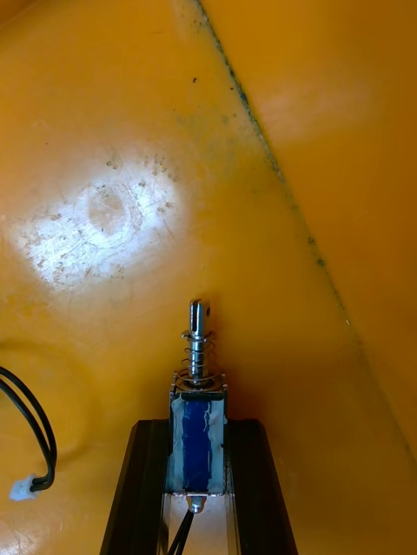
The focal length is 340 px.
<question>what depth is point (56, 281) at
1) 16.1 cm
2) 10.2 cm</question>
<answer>2) 10.2 cm</answer>
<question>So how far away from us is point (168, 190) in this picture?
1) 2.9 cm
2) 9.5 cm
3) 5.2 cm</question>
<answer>2) 9.5 cm</answer>
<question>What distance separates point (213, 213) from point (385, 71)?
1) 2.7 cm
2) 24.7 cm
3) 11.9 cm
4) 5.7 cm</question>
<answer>4) 5.7 cm</answer>
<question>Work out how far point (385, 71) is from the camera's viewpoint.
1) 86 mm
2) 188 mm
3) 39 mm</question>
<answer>1) 86 mm</answer>
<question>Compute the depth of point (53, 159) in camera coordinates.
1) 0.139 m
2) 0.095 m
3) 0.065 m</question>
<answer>2) 0.095 m</answer>
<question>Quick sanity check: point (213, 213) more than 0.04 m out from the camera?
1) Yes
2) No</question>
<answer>1) Yes</answer>
